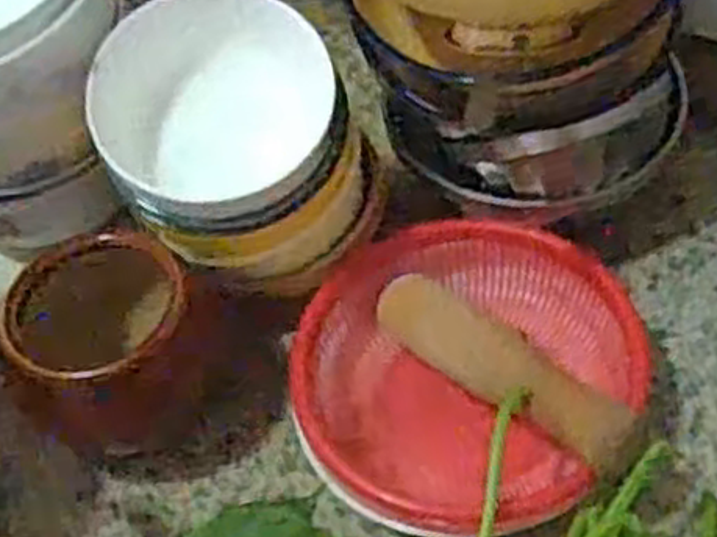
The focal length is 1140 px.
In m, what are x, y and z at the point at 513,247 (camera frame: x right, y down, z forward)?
(0.085, -0.012, 0.618)

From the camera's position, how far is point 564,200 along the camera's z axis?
61.3 cm

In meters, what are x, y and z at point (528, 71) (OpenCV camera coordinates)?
(0.086, -0.100, 0.566)

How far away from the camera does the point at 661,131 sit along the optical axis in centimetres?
62.2

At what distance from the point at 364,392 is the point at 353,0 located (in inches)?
8.07

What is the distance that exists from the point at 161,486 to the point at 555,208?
0.843ft

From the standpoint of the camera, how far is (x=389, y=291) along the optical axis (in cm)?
61.3

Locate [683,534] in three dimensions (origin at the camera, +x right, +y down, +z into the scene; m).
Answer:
(0.161, 0.132, 0.553)

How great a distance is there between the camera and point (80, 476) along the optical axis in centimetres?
62.4

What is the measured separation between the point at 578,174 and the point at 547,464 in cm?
15.7

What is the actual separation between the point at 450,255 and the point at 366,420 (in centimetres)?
10.1

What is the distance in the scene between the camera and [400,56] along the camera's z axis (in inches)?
22.75

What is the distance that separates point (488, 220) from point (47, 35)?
244 mm

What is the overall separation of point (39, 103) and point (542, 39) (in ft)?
0.830

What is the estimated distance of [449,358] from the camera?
0.579 metres

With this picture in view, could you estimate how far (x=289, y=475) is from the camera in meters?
0.604

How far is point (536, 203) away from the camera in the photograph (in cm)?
61.3

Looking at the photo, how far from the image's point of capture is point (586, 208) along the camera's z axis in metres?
0.617
